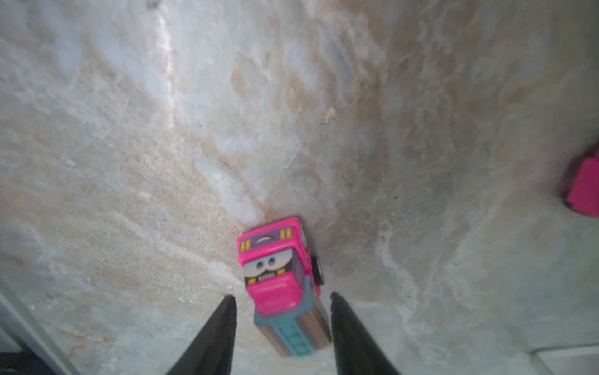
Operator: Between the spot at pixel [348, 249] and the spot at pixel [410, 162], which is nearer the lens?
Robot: the spot at pixel [410, 162]
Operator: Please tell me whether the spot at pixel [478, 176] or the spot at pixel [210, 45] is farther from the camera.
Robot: the spot at pixel [478, 176]
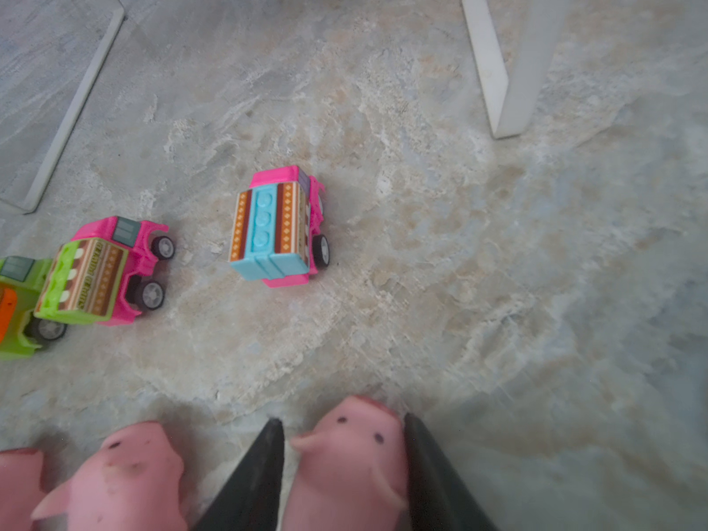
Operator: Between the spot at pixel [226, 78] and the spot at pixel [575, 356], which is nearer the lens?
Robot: the spot at pixel [575, 356]
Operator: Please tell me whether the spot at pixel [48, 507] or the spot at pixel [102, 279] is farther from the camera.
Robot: the spot at pixel [102, 279]
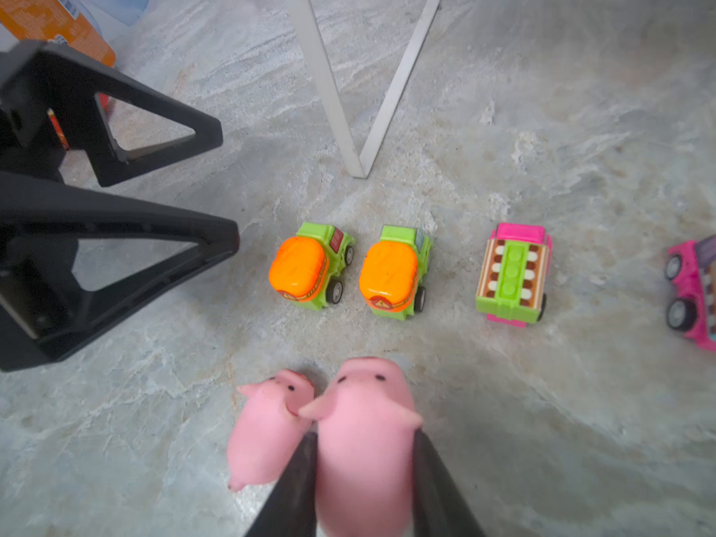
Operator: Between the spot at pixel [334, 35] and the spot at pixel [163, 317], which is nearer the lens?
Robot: the spot at pixel [163, 317]
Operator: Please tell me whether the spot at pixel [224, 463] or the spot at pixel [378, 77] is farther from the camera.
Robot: the spot at pixel [378, 77]
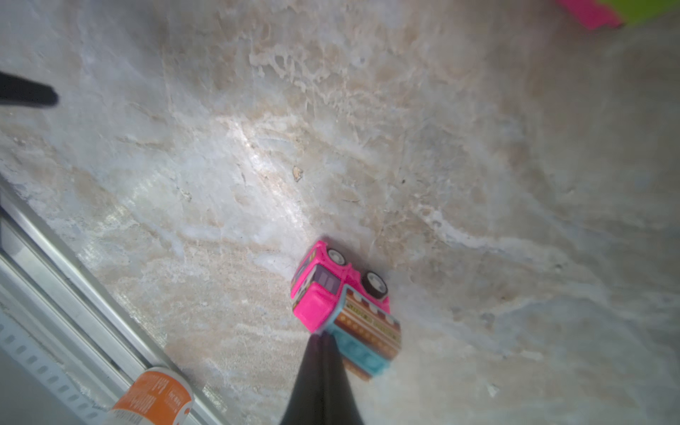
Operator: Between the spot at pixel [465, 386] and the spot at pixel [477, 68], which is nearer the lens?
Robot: the spot at pixel [477, 68]
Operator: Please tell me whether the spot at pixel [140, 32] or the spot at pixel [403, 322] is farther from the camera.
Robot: the spot at pixel [403, 322]
